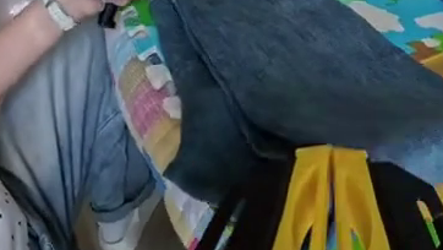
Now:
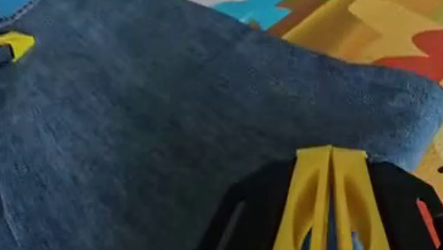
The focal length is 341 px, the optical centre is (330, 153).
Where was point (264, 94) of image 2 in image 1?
[414, 88]
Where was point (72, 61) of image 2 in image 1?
[270, 16]
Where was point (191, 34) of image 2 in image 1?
[362, 37]
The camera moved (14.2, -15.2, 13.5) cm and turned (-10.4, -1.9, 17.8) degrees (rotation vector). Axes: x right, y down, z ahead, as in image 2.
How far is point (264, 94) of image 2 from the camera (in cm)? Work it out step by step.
Match in image 1: (414, 88)
Lens distortion: small
Corrected for the turn = (414, 88) rotated by (10.4, 1.9, -17.8) degrees = (396, -6)
Disparity in x = 396 - 264 = 132 px
Pixels from centre = 396 - 330 = 66 px
Depth = (focal length * move right - pixels from centre * move ahead) / disparity = (341 * 14.2 - 66 * 13.5) / 132 = (4842.2 - 891) / 132 = 3951.2 / 132 = 29.9 cm
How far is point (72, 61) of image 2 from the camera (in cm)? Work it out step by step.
Match in image 1: (270, 16)
Lens distortion: too large to triangulate
Depth by eye: about 31.2 cm
